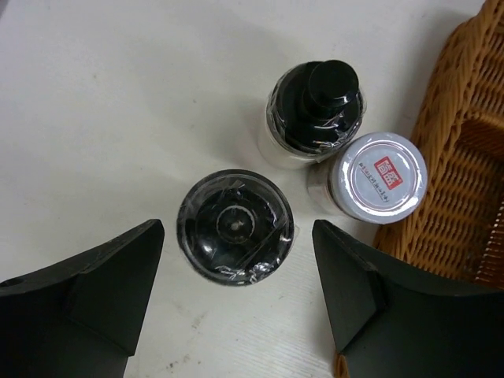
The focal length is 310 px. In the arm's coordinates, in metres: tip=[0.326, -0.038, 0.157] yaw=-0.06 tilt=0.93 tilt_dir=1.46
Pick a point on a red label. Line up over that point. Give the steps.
Red label: pixel (383, 165)
Where the gripper would land: (235, 226)
Offset right in the image ~ 0.098 m
Offset up in the image ~ 0.037 m
Image right, in the arm's axes = (cos(yaw), sin(yaw)) = (cos(-0.06), sin(-0.06)) = (0.998, -0.060)
Image up, in the arm's axes = (-sin(yaw), cos(yaw)) = (0.060, 0.998)
Move = offset right * image right + offset up * image up = 0.098 * (0.998, -0.060) + 0.037 * (0.060, 0.998) = (0.100, 0.031) m
New position = tip + move = (0.326, -0.038) + (0.100, 0.031) = (0.426, -0.007) m
Length of the move = sqrt(0.100**2 + 0.031**2) = 0.105 m
Lined up before moving (within 0.02 m)? 0.105 >= 0.02, so no
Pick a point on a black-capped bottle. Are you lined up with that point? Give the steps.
Black-capped bottle: pixel (316, 108)
Where the gripper would land: (235, 226)
Offset right in the image ~ 0.042 m
Offset up in the image ~ 0.062 m
Image right, in the arm's axes = (cos(yaw), sin(yaw)) = (cos(-0.06), sin(-0.06)) = (0.998, -0.060)
Image up, in the arm's axes = (-sin(yaw), cos(yaw)) = (0.060, 0.998)
Move = offset right * image right + offset up * image up = 0.042 * (0.998, -0.060) + 0.062 * (0.060, 0.998) = (0.046, 0.059) m
New position = tip + move = (0.326, -0.038) + (0.046, 0.059) = (0.372, 0.021) m
Length of the move = sqrt(0.046**2 + 0.059**2) = 0.075 m
Lined up (within 0.02 m)? 0.075 >= 0.02, so no
